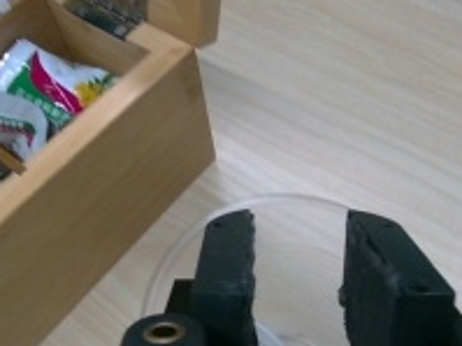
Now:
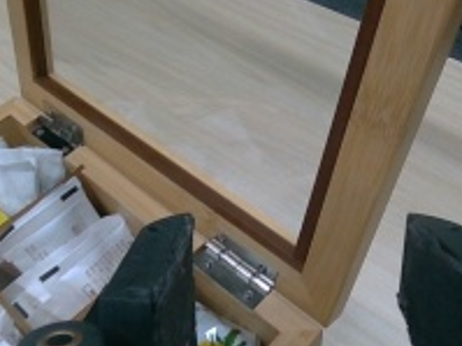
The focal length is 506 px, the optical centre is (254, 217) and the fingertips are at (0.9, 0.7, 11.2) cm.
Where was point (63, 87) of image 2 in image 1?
out of view
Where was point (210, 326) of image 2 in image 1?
[89, 74]
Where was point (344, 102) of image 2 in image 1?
out of view
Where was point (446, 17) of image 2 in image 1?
out of view
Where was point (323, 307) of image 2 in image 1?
[192, 24]
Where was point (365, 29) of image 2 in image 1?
out of view
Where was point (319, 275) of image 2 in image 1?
out of view
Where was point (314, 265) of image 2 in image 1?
out of view
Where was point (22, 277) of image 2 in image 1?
out of view
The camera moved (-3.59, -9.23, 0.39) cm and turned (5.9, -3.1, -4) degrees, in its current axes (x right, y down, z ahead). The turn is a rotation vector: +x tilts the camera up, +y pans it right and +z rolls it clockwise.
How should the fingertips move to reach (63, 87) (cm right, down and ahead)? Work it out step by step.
Match in image 1: out of view, so can't triangulate
Estimated depth ≈ 27.5 cm
Right of the camera = (x − centre x) × depth / focal length = (63 − 254) × 27.5 / 506 = -10.4 cm
Down from the camera = (y − centre y) × depth / focal length = (87 − 217) × 27.5 / 506 = -7.1 cm
Offset = (right, down, depth) − fingertips = (-10.4, -7.1, 27.5) − (0.9, 0.7, 11.2) = (-11.3, -7.8, 16.3) cm
Is that point where the fingertips would close? no
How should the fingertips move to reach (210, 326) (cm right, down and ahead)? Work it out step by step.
Match in image 1: (89, 74)
Lens distortion: small
Without the rotation = (89, 74) rotated by (-5.9, 3.1, 4) degrees = (130, 121)
Parallax in y = 121 − 326 = -205 px
Pixels from centre = 121 − 217 = -96 px
Depth = (focal length × move down − pixels from centre × move ahead) / parallax = (506 × (-9.23) − (-96) × 0.39) / (-205) = (-4670.38 − (-37.44)) / (-205) = -4632.94 / (-205) = 22.6 cm
Right of the camera = (x − centre x) × depth / focal length = (210 − 254) × 22.6 / 506 = -2.0 cm
Down from the camera = (y − centre y) × depth / focal length = (326 − 217) × 22.6 / 506 = 4.9 cm
Offset = (right, down, depth) − fingertips = (-2.0, 4.9, 22.6) − (0.9, 0.7, 11.2) = (-2.9, 4.2, 11.4) cm
Is that point where the fingertips would close? no
